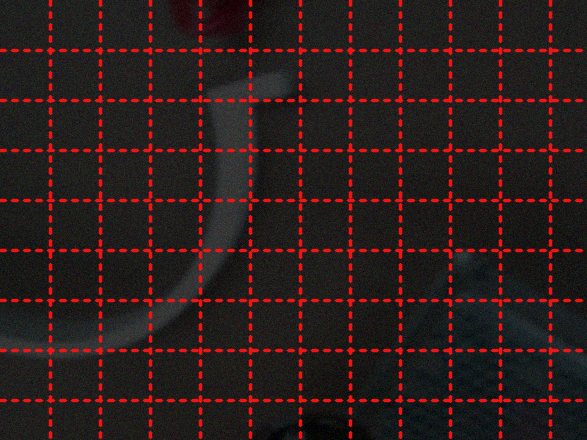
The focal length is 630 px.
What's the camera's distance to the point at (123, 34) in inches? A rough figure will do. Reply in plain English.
The point at (123, 34) sits about 10 inches away.
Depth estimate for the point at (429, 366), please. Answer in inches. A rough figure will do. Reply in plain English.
Roughly 9 inches.
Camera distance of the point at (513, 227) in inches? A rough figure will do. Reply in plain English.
Somewhere near 10 inches.
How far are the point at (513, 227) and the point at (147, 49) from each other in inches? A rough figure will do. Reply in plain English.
I'd say 6 inches.
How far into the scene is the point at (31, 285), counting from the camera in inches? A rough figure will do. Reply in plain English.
It's about 11 inches away.
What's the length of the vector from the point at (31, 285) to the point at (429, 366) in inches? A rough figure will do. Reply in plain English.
My estimate is 7 inches.
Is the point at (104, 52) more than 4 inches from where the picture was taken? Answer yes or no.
yes
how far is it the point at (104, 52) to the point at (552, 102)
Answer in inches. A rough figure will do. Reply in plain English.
I'd say 7 inches.
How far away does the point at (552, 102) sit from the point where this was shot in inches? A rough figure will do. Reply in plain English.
About 9 inches.
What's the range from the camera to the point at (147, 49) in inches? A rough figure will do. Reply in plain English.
Approximately 10 inches.
